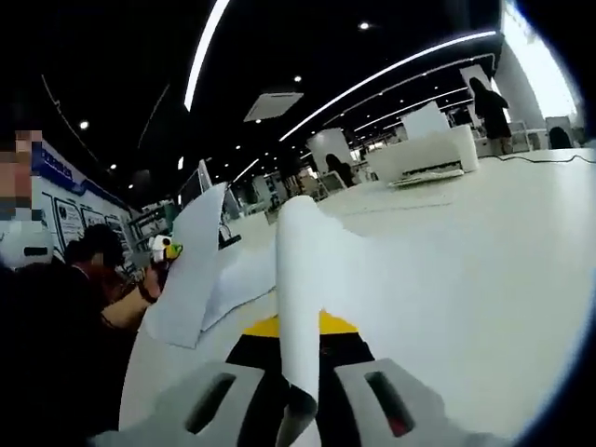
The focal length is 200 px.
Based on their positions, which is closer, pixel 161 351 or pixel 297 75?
pixel 161 351

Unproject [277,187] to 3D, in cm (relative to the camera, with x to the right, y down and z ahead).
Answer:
(-58.2, -106.9, 536.9)

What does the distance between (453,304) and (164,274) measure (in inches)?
20.64

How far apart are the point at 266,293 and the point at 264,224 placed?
208.3 centimetres

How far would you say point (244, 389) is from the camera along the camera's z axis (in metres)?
0.046

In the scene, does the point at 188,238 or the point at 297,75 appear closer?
the point at 188,238

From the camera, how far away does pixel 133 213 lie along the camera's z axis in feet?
13.381

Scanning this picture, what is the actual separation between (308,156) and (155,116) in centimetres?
509.1

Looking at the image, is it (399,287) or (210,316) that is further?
(210,316)

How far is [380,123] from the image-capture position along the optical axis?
17.018ft

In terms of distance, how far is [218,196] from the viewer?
0.331 m

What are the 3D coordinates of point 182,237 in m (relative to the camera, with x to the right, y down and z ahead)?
(-0.246, 0.025, 0.361)

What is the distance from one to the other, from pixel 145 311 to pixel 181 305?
8.43 inches

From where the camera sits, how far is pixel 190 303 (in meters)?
0.242

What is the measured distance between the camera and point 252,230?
7.425 feet

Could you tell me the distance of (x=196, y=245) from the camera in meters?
0.312

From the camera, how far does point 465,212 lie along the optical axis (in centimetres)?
22.5
